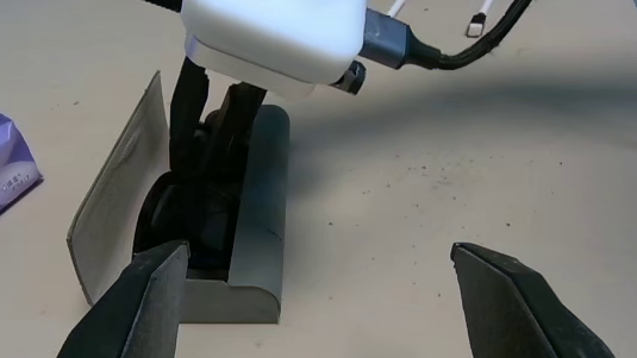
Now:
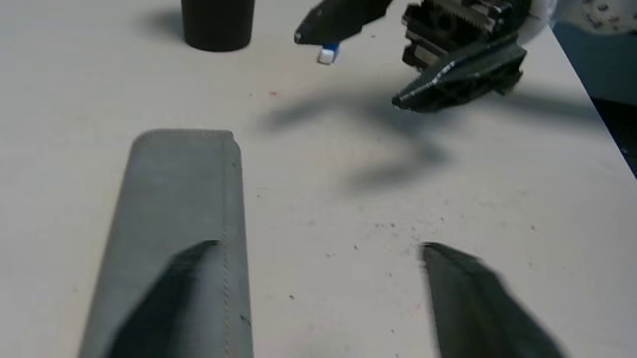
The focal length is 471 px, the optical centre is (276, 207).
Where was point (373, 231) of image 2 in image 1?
[404, 172]
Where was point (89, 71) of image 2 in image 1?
[174, 67]
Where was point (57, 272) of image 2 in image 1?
hidden
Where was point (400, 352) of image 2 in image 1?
[415, 259]
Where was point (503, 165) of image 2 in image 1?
[539, 112]
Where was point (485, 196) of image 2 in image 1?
[515, 139]
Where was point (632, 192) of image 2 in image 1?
out of view
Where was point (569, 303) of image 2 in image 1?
[581, 221]
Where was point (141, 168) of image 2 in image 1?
hidden
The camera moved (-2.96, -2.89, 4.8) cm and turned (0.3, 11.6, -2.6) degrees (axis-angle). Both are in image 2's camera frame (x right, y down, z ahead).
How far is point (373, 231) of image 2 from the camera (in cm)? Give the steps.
Match in image 1: (404, 172)
Lens distortion: small
Without the rotation = (404, 172) rotated by (-0.3, -11.6, 2.6) degrees = (307, 179)
Disparity in x = 307 - 373 = -66 px
Pixels from centre = 307 - 276 = 31 px
Depth = (focal length * move right - pixels from centre * move ahead) / disparity = (471 * (-2.96) - 31 * 4.8) / (-66) = (-1394.16 - 148.8) / (-66) = -1542.96 / (-66) = 23.4 cm
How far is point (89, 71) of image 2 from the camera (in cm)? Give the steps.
Match in image 1: (174, 67)
Lens distortion: small
Without the rotation = (174, 67) rotated by (-0.3, -11.6, 2.6) degrees = (75, 53)
Disparity in y = 53 - 71 = -18 px
Pixels from centre = 53 - 207 = -154 px
Depth = (focal length * move down - pixels from centre * move ahead) / disparity = (471 * (-2.89) - (-154) * 4.8) / (-18) = (-1361.19 - (-739.2)) / (-18) = -621.99 / (-18) = 34.6 cm
